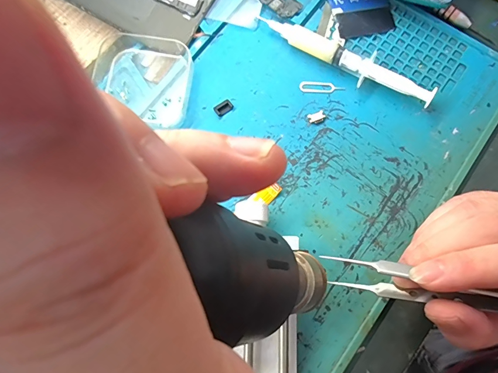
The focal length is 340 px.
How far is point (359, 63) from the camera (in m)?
0.240
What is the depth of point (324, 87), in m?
0.248
